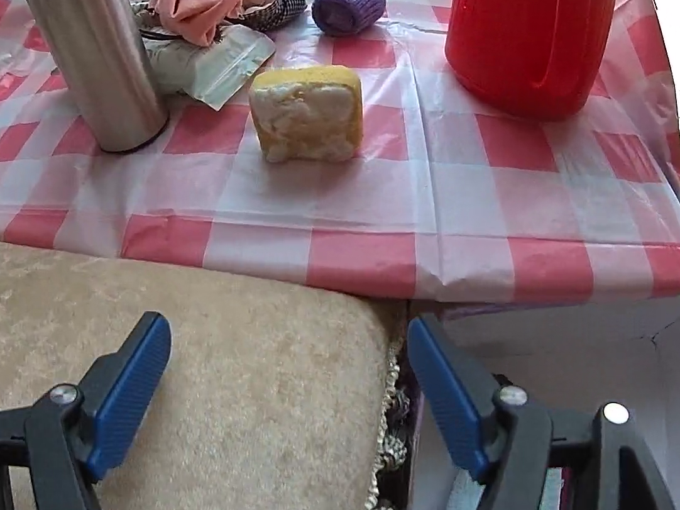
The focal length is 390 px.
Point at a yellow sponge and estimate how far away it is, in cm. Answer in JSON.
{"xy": [307, 114], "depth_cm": 21.0}
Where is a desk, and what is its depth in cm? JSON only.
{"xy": [410, 215], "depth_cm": 21.0}
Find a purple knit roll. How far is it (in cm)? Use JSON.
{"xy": [347, 2], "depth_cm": 30.3}
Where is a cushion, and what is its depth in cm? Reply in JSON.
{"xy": [164, 392], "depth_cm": 11.2}
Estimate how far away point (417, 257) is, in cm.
19.3
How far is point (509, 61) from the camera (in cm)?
22.1
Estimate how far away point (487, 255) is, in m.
0.19
